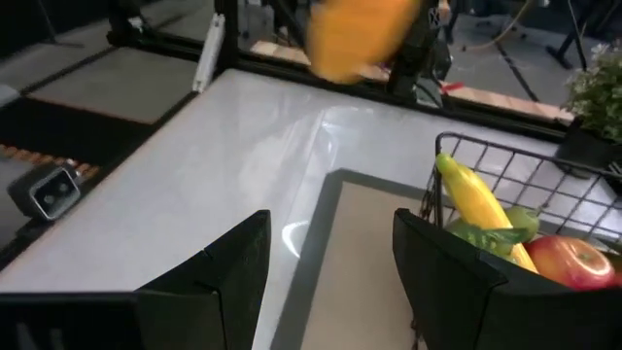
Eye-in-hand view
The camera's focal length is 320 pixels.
to point at the red apple @ (x=569, y=262) how must the gripper move in left right and up down
Answer in a sentence.
You'd go 0.211 m right and 0.110 m down.

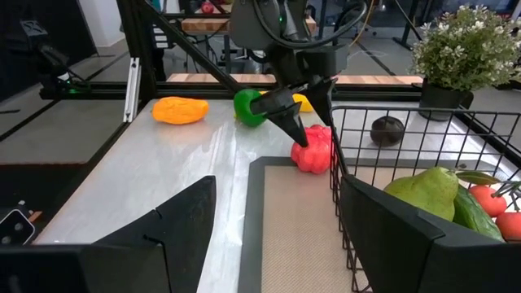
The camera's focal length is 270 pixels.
to point at the green pear how must the gripper move in left right and up down
Answer in a sentence.
You'd go 0.180 m right and 0.097 m down.

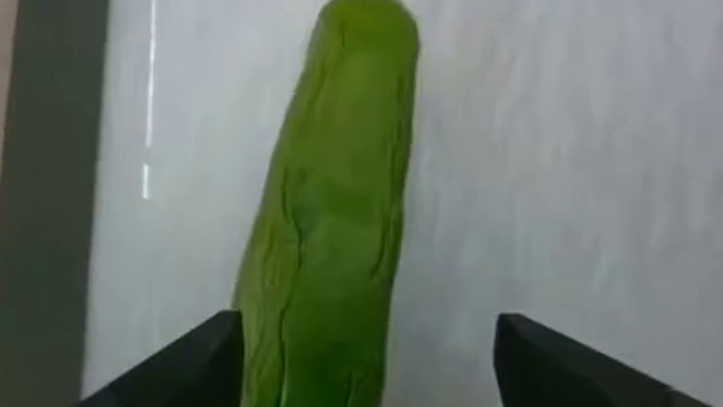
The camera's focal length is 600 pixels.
to point at the cucumber how must the gripper move in left right and up down
Answer in a sentence.
You'd go 0.008 m left and 0.013 m up.

